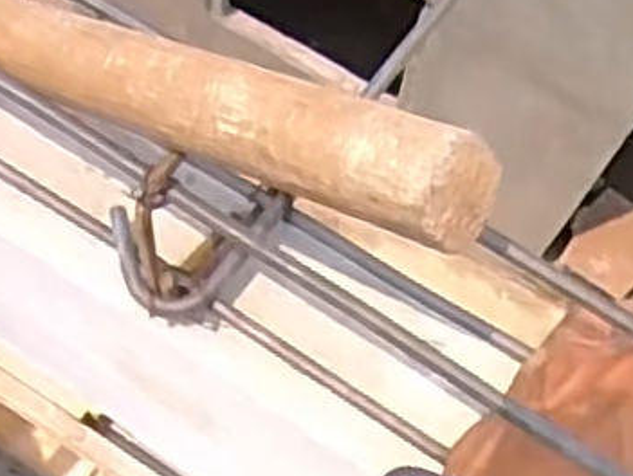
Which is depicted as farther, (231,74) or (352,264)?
(352,264)

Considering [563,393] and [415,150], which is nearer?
[415,150]

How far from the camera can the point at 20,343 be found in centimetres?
87.5

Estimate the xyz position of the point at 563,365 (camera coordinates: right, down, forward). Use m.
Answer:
(0.083, 0.043, 0.404)

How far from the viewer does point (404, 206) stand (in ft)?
0.931

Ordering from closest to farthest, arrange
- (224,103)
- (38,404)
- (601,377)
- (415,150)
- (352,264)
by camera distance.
(415,150)
(224,103)
(601,377)
(352,264)
(38,404)

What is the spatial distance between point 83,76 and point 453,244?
131mm

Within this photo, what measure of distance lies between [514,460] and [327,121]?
0.147 m

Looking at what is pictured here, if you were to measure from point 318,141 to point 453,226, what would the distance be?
1.58 inches

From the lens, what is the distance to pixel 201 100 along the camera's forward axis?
0.326 m

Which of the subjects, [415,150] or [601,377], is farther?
[601,377]

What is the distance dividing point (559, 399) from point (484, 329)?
5.8 centimetres

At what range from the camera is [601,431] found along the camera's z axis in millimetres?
373

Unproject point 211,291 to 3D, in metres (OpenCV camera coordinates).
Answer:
(-0.039, 0.020, 0.438)

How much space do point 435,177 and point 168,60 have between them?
96 millimetres

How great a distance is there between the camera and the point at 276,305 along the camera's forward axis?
45.9cm

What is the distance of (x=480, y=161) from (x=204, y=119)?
0.079 m

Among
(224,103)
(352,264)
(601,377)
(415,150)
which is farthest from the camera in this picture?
(352,264)

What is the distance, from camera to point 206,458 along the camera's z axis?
37.51 inches

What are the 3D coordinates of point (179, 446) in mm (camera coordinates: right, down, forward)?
(-111, 169, 952)

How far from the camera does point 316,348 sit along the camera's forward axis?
17.97 inches

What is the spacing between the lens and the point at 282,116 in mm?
307

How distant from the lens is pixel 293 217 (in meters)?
0.461
